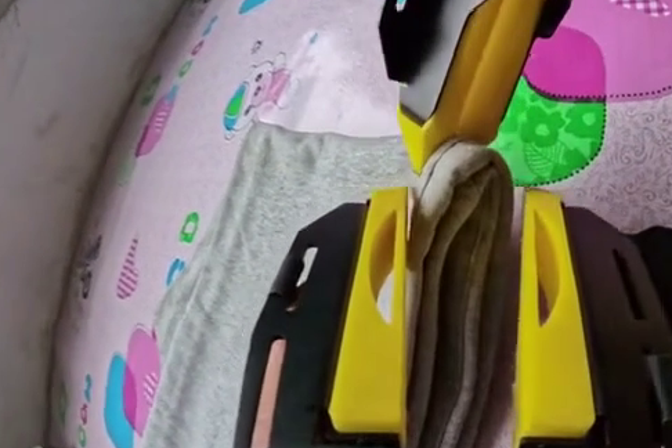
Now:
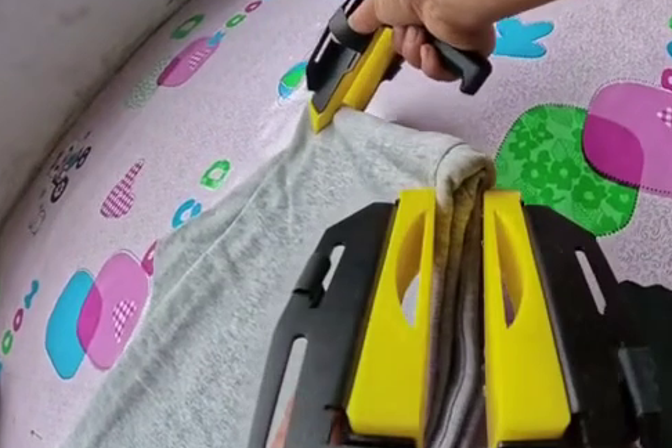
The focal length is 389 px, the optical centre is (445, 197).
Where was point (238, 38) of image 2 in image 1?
[189, 84]
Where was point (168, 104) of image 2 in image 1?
[146, 172]
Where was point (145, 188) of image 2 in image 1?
[144, 261]
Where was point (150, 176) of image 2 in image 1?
[145, 248]
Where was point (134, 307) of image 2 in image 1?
[156, 378]
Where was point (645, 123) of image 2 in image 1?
[597, 16]
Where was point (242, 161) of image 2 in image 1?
[206, 208]
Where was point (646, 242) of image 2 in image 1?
[629, 169]
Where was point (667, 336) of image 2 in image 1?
out of view
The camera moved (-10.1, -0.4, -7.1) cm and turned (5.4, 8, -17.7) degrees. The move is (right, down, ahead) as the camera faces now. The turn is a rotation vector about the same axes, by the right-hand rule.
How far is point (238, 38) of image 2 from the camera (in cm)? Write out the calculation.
In image 1: (189, 84)
Lens distortion: too large to triangulate
Depth by eye ≈ 69.6 cm
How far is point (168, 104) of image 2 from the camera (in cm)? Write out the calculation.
In image 1: (146, 172)
Lens distortion: too large to triangulate
Depth by eye ≈ 62.7 cm
